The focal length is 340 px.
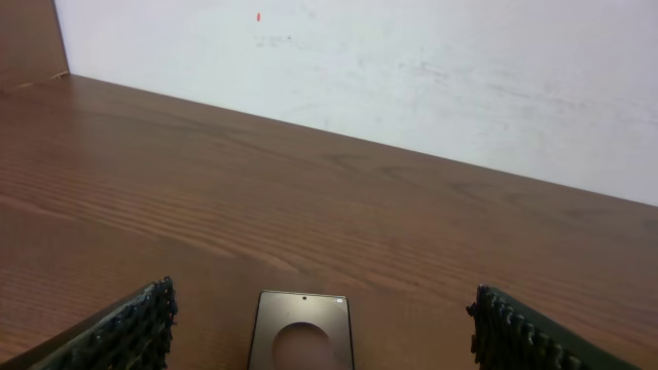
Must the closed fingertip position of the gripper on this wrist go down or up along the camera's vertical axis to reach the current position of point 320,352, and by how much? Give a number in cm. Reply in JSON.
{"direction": "down", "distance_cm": 9.5}

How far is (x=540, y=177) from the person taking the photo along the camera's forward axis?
628 millimetres

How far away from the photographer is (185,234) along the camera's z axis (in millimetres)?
333

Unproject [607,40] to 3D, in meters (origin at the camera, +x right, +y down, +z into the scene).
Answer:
(0.424, -0.222, 0.508)

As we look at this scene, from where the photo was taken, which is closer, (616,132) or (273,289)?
(273,289)

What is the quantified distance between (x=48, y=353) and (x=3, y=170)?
430 millimetres

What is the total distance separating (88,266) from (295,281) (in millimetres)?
176

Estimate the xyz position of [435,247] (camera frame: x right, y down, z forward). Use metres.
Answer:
(0.122, 0.073, 0.393)

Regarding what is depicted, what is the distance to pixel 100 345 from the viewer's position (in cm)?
6.5

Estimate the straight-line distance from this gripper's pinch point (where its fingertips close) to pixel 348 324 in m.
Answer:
0.20

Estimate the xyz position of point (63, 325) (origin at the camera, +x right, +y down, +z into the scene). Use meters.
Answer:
(-0.192, 0.100, 0.236)

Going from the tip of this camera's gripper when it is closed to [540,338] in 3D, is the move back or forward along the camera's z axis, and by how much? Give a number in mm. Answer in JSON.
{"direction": "back", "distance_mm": 29}

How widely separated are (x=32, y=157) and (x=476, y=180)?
624 mm

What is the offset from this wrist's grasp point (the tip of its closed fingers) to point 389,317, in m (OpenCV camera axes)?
(0.052, 0.084, 0.202)

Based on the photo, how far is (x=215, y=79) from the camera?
59.0 cm

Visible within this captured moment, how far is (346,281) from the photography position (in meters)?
0.32

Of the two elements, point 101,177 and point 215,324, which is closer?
point 215,324

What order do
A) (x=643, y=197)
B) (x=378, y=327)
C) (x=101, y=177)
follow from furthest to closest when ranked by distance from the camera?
(x=643, y=197)
(x=101, y=177)
(x=378, y=327)

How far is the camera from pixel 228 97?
603mm

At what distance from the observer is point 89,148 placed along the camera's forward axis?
0.43 meters

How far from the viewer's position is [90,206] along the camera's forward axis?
0.34 m

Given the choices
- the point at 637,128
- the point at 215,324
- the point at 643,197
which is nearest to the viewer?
the point at 215,324

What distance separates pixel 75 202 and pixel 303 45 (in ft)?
1.27

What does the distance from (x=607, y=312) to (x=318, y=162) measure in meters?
0.39

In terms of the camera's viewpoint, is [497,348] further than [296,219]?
No

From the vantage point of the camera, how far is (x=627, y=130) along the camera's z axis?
0.57 m

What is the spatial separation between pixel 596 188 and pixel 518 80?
278 millimetres
